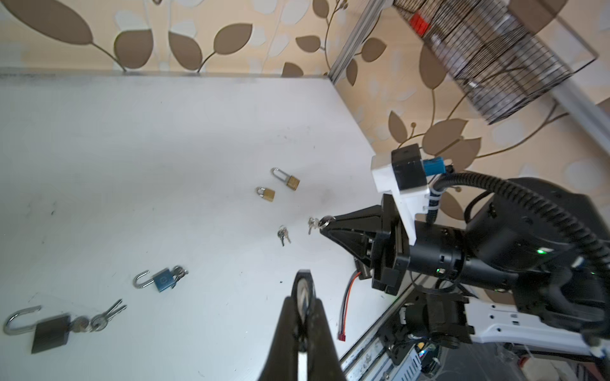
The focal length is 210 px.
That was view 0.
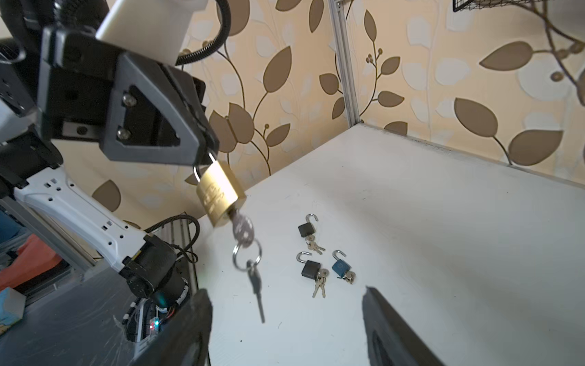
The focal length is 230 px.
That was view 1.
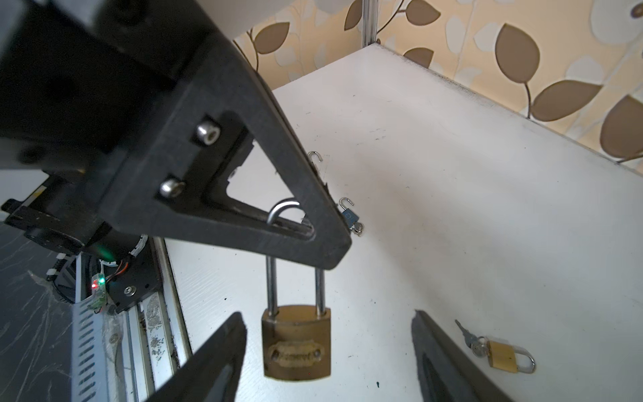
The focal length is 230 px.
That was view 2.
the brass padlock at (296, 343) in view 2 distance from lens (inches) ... 3.7
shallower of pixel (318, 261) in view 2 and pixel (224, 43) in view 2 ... pixel (224, 43) in view 2
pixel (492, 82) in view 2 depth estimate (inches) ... 20.6
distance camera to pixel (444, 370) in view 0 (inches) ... 19.3
